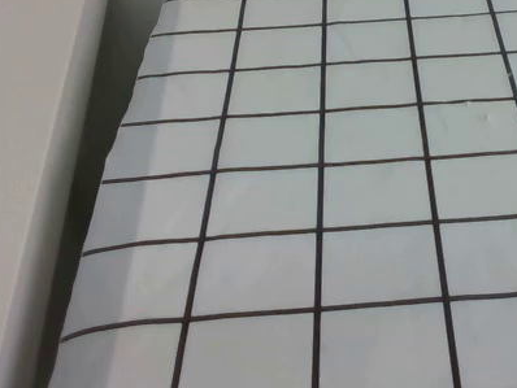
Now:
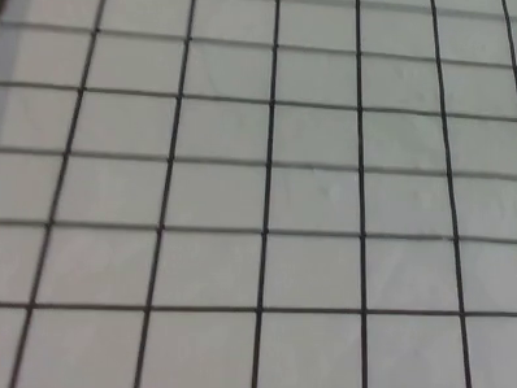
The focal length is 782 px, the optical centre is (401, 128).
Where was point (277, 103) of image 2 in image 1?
[418, 58]
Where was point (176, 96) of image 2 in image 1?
[320, 65]
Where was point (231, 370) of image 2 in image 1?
[417, 276]
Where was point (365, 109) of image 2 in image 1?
[510, 52]
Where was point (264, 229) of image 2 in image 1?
[426, 155]
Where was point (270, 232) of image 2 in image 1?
[433, 158]
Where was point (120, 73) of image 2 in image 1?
[264, 55]
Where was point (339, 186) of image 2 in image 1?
[497, 113]
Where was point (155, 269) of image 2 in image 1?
[321, 198]
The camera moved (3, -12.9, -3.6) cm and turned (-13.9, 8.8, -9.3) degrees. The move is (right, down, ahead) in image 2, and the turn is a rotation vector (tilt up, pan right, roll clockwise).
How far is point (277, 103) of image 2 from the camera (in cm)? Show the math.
Same point in image 1: (418, 58)
Lens distortion: small
With the camera's turn undone = (418, 58) rotated by (13.9, -8.8, 9.3) degrees = (323, -148)
Parallax in y = -148 - 103 = -251 px
Pixels from centre = -148 - 128 = -276 px
Depth = (focal length · move down - pixels from centre · move ahead) / parallax = (782 · (-12.9) - (-276) · (-3.6)) / (-251) = (-10087.8 - 993.6) / (-251) = -11081.4 / (-251) = 44.1 cm
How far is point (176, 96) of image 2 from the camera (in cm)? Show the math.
Same point in image 1: (320, 65)
Lens distortion: small
With the camera's turn undone = (320, 65) rotated by (13.9, -8.8, 9.3) degrees = (216, -162)
Parallax in y = -162 - 96 = -258 px
Pixels from centre = -162 - 128 = -290 px
Depth = (focal length · move down - pixels from centre · move ahead) / parallax = (782 · (-12.9) - (-290) · (-3.6)) / (-258) = (-10087.8 - 1044) / (-258) = -11131.8 / (-258) = 43.1 cm
